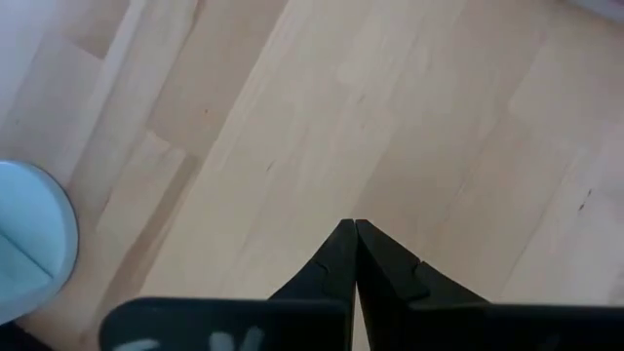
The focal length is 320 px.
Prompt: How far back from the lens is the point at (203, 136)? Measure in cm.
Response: 19 cm.

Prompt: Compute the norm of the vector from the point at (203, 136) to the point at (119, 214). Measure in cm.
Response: 7 cm.

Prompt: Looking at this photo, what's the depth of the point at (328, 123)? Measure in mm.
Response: 184 mm.

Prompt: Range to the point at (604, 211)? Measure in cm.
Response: 17 cm.

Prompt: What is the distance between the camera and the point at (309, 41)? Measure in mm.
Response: 185 mm.

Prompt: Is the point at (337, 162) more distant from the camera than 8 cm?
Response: Yep.

